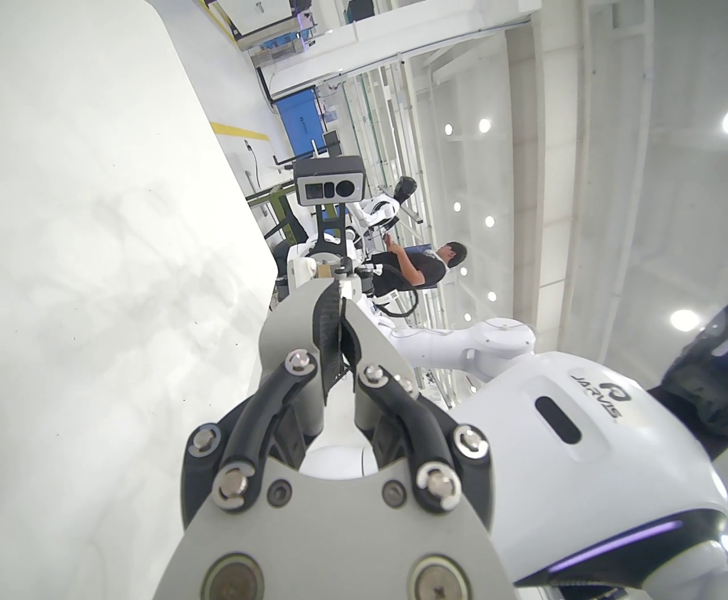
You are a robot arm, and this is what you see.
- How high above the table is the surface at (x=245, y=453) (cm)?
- 17.6cm
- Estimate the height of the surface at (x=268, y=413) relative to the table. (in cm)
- 18.0cm
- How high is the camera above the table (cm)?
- 21.5cm
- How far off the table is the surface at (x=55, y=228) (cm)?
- 0.0cm
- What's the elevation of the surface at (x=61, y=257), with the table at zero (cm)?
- 0.0cm
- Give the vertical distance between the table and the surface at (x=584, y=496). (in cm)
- 37.7cm
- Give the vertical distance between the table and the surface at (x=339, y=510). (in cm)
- 19.7cm
